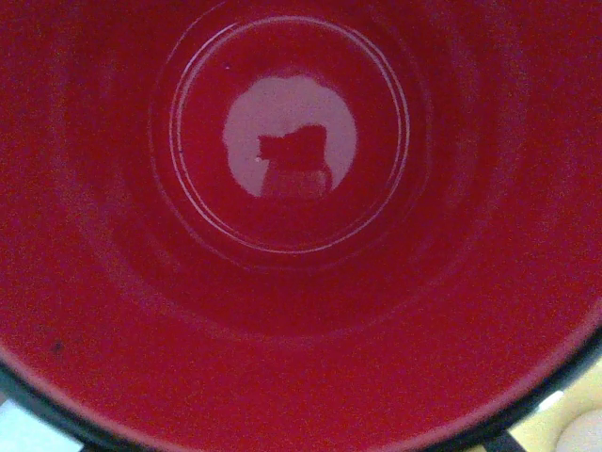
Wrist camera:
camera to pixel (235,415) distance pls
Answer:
approximately 0.064 m
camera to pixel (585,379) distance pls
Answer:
approximately 0.178 m
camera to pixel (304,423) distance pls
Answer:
approximately 0.062 m
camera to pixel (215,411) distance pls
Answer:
approximately 0.065 m
